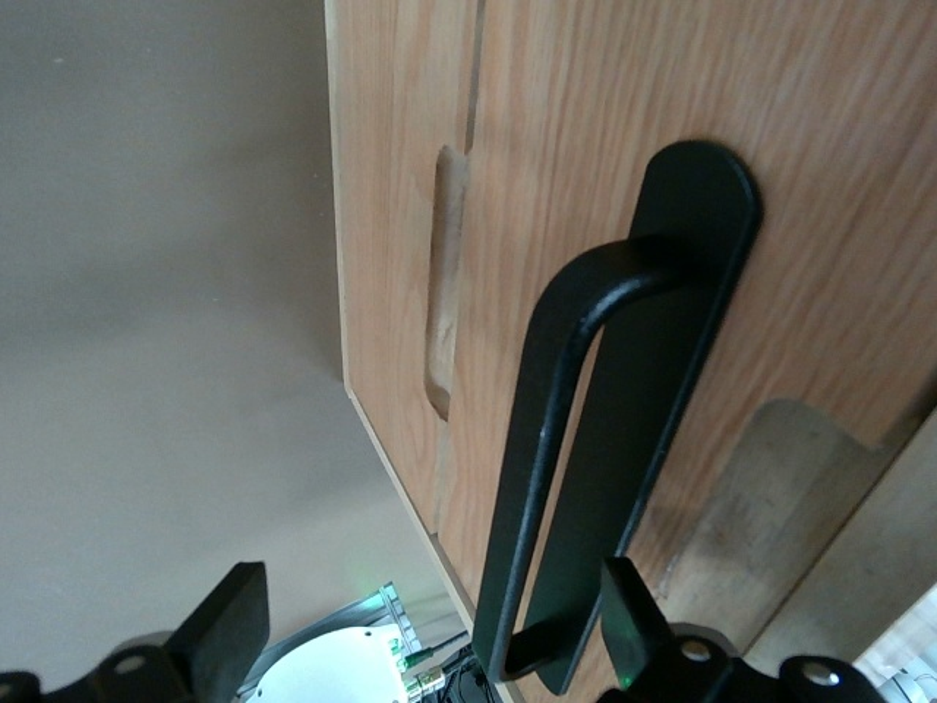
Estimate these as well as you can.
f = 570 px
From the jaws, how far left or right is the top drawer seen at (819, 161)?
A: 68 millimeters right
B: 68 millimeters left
A
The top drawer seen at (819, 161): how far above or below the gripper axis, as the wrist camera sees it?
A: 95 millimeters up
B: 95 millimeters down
A
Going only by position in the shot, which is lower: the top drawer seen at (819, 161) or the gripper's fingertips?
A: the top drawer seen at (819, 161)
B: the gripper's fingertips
B
